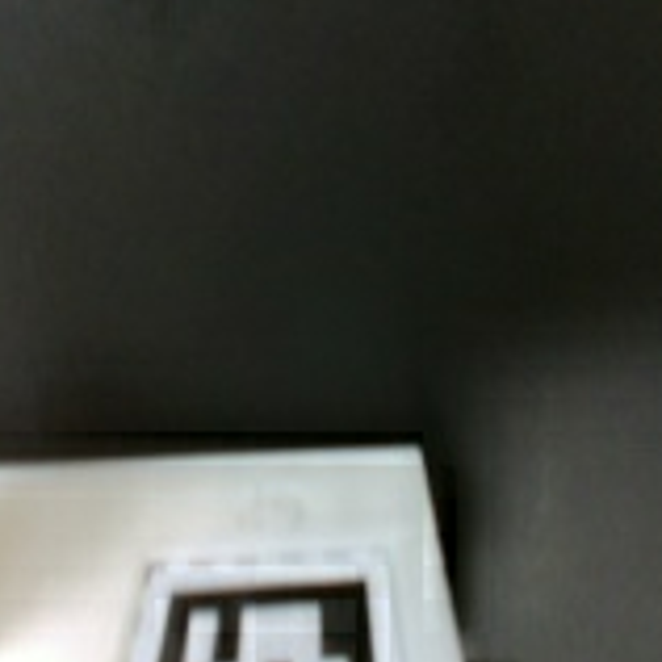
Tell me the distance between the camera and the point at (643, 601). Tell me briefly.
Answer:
Maybe 91 mm.
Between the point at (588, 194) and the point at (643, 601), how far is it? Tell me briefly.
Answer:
I get 34 mm.
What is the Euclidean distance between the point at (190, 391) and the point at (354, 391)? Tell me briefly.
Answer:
About 21 mm, straight-line.
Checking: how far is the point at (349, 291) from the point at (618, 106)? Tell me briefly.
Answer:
approx 33 mm
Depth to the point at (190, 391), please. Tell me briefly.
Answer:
85 mm from the camera.
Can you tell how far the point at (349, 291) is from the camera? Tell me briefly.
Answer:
Depth: 82 mm.
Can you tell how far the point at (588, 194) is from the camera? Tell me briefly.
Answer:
Around 79 mm.
